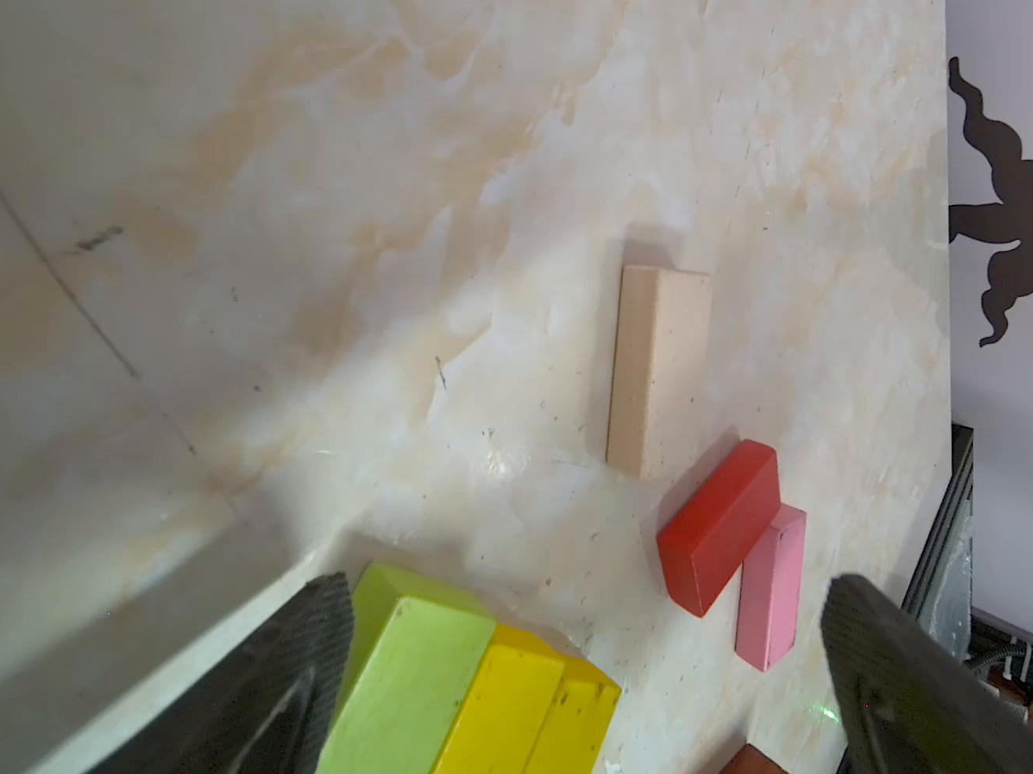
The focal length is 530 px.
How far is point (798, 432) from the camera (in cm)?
25.2
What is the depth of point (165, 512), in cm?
8.3
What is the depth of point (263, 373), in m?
0.090
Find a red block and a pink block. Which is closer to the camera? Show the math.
Red block: pixel (719, 524), depth ~ 18.5 cm
Pink block: pixel (771, 586), depth ~ 22.2 cm
Comparison: 18.5 < 22.2
Closer to the camera: red block
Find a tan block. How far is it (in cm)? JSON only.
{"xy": [657, 370], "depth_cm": 15.9}
